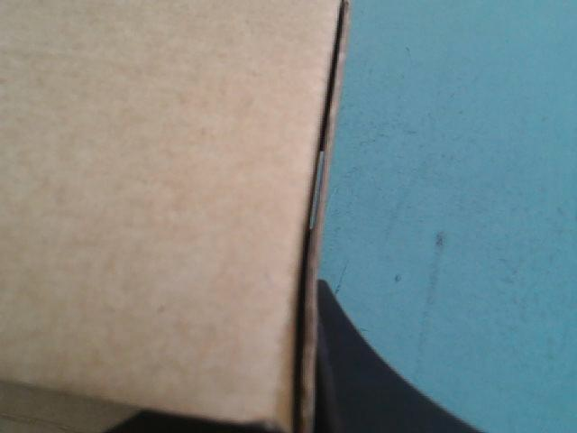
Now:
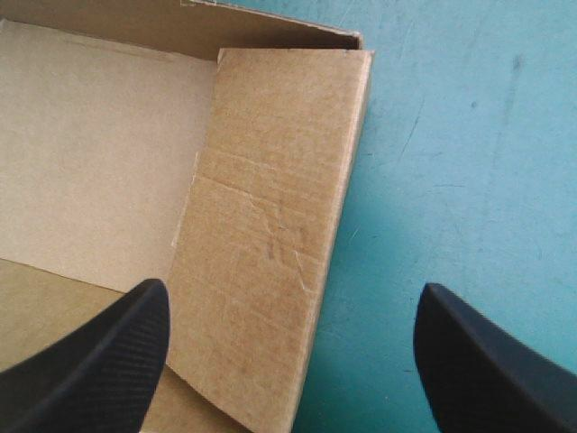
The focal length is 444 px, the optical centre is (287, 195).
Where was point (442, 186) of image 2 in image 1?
hidden
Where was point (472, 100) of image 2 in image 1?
[396, 273]
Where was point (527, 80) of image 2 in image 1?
[451, 258]
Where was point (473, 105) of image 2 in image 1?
[397, 277]
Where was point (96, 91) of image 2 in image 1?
out of view
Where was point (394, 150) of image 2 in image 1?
hidden
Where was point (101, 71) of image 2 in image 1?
out of view
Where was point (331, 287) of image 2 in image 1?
out of view
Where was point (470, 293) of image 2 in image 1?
out of view
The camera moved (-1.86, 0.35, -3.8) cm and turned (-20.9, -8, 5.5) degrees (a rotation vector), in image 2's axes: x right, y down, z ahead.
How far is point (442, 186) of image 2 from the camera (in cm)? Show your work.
In image 1: hidden, so can't triangulate
Depth ≈ 29.3 cm
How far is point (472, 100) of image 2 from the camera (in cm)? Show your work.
In image 1: (396, 273)
Lens distortion: small
Corrected for the turn = (396, 273) rotated by (20.9, 8, -5.5) degrees = (466, 94)
Disparity in x = 466 - 472 = -6 px, too small to triangulate
Depth ≈ 29.2 cm
